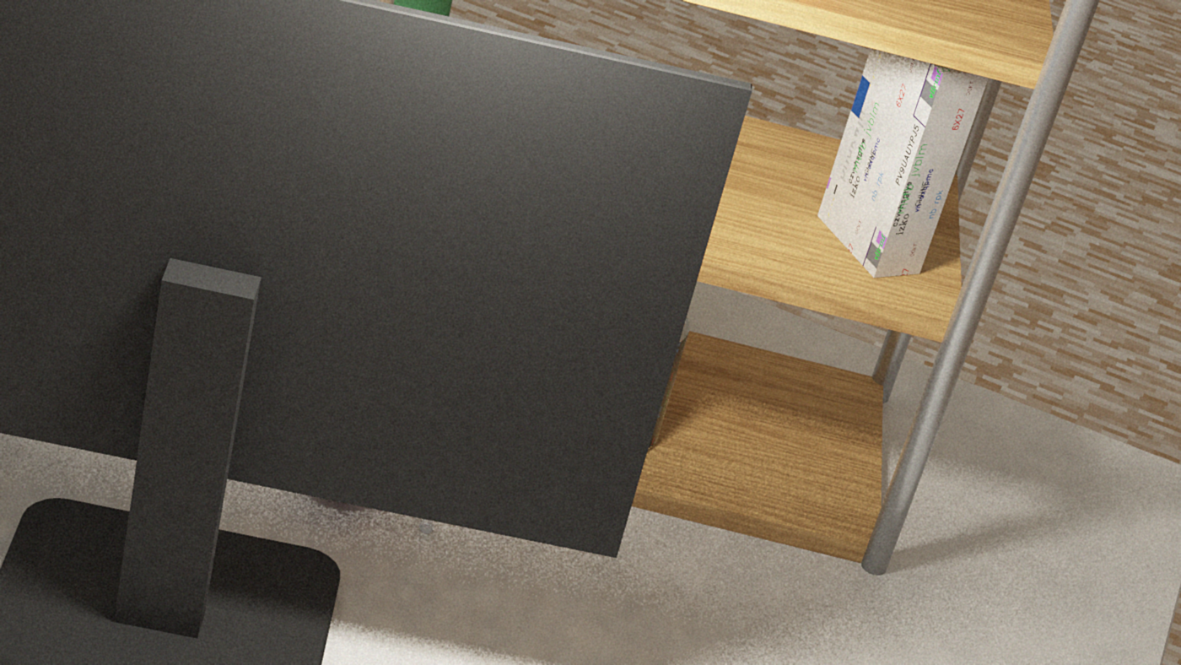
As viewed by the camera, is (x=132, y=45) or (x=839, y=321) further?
(x=839, y=321)

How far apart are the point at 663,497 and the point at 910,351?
4.878 feet

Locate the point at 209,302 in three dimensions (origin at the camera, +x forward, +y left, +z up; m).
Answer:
(1.386, 0.225, 0.018)

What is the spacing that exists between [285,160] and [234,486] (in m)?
0.391

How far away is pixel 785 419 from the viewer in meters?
1.873

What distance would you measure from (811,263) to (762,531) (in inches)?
8.66

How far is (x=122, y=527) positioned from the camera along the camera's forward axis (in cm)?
160.4

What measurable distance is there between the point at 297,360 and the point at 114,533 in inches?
9.68

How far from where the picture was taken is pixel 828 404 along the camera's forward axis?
6.246ft

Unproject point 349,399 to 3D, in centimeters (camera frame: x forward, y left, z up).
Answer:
(145.2, 14.9, -4.2)

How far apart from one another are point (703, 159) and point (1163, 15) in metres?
3.206

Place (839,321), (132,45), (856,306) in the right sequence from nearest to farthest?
(132,45), (856,306), (839,321)

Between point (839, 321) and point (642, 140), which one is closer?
point (642, 140)

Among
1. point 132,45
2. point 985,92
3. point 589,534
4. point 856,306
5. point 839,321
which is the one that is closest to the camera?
point 132,45

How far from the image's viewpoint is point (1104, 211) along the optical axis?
3654mm

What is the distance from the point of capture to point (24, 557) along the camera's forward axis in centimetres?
155.8

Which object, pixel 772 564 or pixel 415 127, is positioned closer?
pixel 415 127

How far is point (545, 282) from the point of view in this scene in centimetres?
139.8

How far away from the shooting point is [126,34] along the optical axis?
1.321m

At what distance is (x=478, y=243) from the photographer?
138.5 cm

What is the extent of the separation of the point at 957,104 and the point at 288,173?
0.494 metres

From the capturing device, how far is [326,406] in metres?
1.455

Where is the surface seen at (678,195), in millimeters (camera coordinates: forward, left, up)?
(1361, -51, 80)
